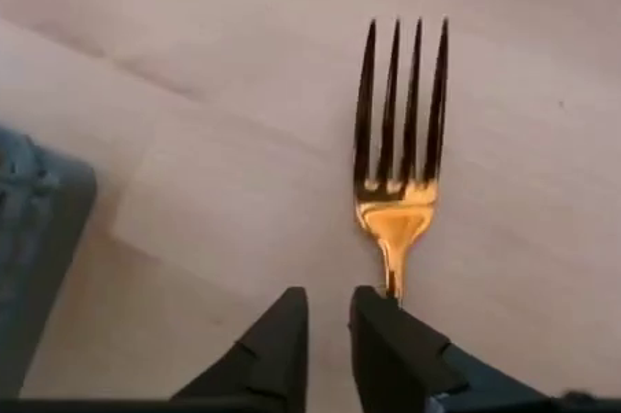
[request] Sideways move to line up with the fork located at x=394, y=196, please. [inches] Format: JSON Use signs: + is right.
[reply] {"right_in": 0.8}
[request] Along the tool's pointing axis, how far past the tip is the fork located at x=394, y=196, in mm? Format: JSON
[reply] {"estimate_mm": 23}
